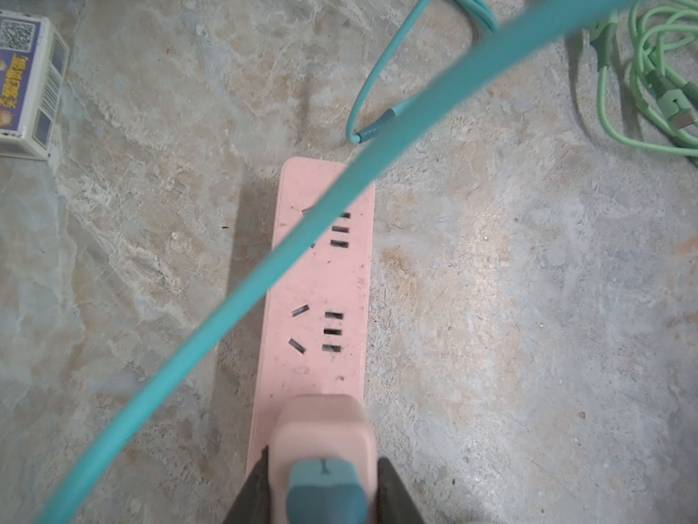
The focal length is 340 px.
**the point at 424,251 further than 400 millimetres from cam
A: No
B: Yes**
A: No

**How far are the point at 478,136 and the plug at pixel 325,429 from each other?
A: 94 millimetres
B: 184 millimetres**
B: 184 millimetres

**The plug at pixel 325,429 vs the point at 269,244, which is nearer the lens?
A: the point at 269,244
B: the plug at pixel 325,429**
B: the plug at pixel 325,429

